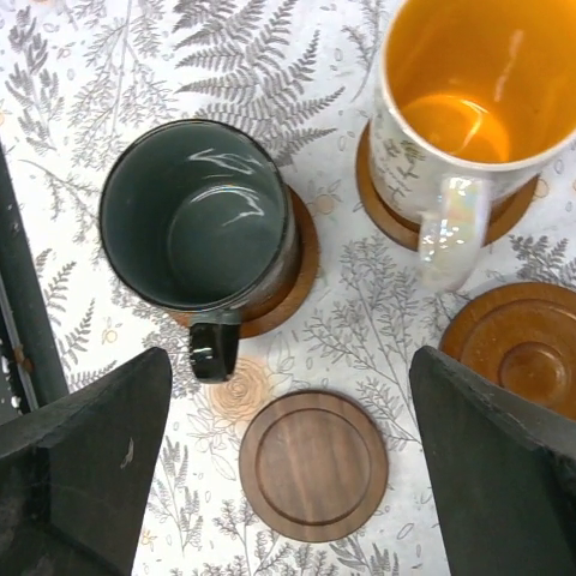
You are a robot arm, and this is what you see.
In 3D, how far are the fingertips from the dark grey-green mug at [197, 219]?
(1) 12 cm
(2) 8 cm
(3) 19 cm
3
